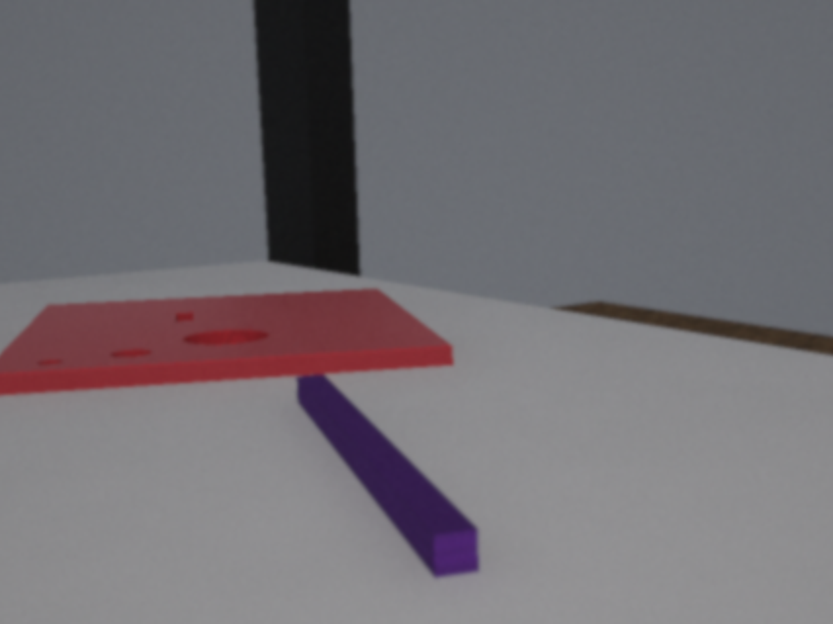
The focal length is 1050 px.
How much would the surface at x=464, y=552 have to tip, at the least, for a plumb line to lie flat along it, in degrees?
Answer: Around 0 degrees.
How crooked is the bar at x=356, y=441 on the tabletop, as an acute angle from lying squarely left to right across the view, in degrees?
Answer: Around 74 degrees.
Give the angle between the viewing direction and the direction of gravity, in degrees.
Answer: Around 81 degrees.
